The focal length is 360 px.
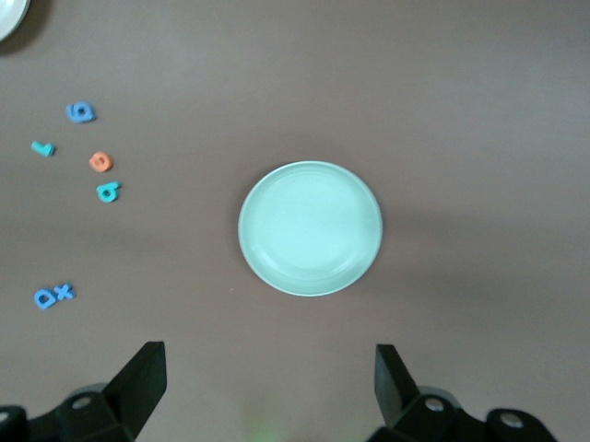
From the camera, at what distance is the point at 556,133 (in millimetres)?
480

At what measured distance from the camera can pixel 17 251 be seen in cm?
54.5

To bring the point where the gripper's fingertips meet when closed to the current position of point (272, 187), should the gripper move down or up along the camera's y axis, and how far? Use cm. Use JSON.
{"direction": "up", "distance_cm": 10.9}

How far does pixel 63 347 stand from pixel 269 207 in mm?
429

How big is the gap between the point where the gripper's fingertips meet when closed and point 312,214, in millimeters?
357

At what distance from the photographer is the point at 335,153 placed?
49.4 centimetres

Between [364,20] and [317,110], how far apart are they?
12.3cm

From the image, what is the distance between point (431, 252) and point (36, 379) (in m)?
0.693

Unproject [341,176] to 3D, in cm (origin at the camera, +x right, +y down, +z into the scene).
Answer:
(6.0, -6.3, 48.6)

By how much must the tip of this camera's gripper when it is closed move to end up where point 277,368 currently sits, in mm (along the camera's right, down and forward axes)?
(-21, 184, 427)

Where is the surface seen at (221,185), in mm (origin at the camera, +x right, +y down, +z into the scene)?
(-108, -53, 510)

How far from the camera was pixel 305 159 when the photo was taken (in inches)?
19.58

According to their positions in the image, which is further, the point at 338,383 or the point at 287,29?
the point at 338,383

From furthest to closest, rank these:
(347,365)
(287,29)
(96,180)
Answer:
(347,365), (96,180), (287,29)

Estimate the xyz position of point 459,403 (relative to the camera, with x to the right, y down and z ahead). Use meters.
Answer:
(0.276, 0.309, 0.601)

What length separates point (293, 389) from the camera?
60.1 cm

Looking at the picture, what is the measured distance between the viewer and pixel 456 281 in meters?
0.541

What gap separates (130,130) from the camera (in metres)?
0.492

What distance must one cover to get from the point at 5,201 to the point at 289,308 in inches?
17.85

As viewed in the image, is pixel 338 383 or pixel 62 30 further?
pixel 338 383

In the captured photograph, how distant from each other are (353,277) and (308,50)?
0.316 m

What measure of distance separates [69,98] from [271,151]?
284mm

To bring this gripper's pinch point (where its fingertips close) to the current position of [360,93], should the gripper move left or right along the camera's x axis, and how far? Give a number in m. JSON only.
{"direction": "right", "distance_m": 0.095}

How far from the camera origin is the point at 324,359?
1.915 ft

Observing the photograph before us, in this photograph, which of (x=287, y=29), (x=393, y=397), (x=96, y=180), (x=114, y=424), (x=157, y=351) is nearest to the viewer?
(x=114, y=424)

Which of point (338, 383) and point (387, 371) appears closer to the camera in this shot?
point (387, 371)

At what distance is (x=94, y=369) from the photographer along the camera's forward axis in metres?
0.601
